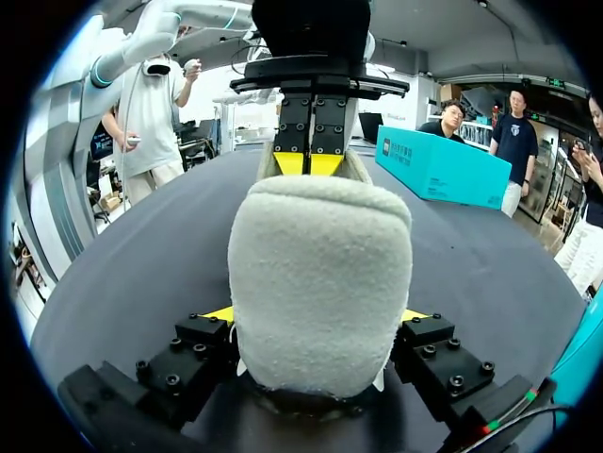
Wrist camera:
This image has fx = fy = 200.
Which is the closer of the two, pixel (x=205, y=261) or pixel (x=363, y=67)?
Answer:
pixel (x=363, y=67)
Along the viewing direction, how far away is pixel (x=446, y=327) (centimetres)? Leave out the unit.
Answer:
6.4
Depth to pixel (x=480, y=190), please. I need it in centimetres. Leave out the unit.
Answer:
35.4
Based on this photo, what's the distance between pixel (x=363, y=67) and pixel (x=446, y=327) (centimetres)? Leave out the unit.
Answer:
16.6
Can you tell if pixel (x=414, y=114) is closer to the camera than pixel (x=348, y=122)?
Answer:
no
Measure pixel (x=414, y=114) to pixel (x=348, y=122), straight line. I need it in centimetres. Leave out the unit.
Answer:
513.7
